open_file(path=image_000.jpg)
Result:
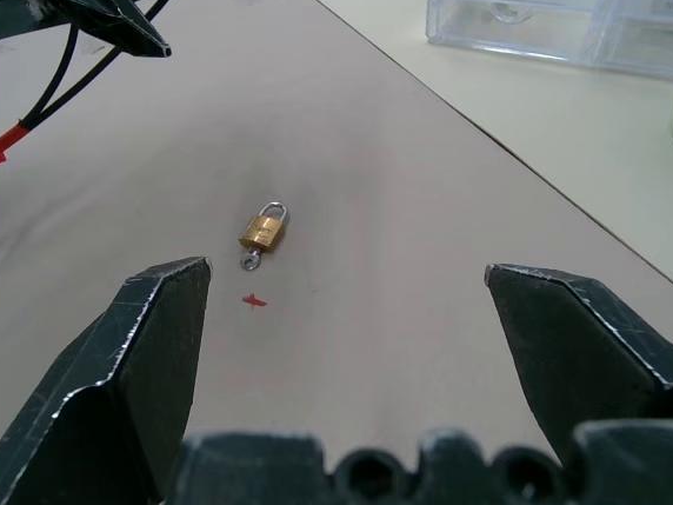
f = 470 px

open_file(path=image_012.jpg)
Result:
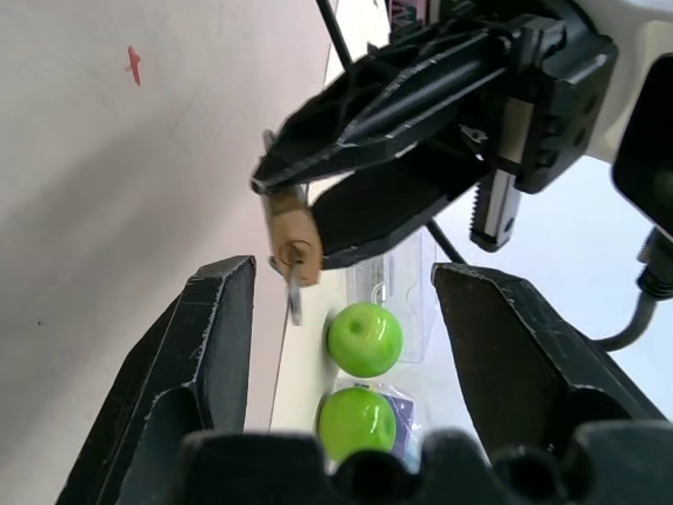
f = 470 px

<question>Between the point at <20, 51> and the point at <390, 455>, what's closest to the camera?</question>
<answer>point at <390, 455></answer>
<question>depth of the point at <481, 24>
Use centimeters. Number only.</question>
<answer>11.7</answer>
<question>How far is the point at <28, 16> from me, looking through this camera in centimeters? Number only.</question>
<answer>13.4</answer>
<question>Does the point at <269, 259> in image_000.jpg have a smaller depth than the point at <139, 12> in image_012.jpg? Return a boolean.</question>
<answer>False</answer>
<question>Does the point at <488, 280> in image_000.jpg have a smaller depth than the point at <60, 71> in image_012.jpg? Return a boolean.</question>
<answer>True</answer>
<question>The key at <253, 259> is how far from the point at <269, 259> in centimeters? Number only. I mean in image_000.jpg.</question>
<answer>0.9</answer>
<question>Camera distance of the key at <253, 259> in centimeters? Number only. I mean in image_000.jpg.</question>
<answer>27.1</answer>
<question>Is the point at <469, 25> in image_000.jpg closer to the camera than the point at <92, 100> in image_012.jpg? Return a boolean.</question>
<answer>False</answer>
